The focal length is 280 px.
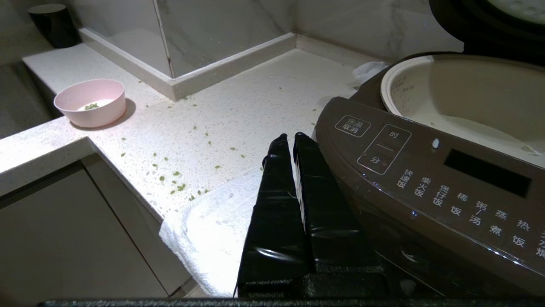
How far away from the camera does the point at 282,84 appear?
2.102 feet

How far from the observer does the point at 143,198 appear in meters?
0.398

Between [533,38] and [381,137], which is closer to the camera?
[381,137]

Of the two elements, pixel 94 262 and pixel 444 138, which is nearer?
pixel 444 138

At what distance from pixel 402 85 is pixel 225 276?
0.311 m

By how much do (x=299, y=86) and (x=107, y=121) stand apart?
0.405 meters

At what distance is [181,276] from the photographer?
96.4cm

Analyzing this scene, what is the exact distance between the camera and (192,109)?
0.559 meters

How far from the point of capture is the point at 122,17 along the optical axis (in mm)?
583

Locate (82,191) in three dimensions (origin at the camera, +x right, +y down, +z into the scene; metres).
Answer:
(-0.387, 0.072, 0.553)

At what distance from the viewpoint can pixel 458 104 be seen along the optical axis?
378 mm

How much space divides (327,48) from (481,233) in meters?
0.695

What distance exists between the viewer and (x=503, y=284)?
0.126m

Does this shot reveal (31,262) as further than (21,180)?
Yes

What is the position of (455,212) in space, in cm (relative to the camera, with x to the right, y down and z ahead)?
(9.6, 2.9, 14.1)

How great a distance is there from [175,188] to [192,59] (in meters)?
0.309

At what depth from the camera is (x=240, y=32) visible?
644 mm
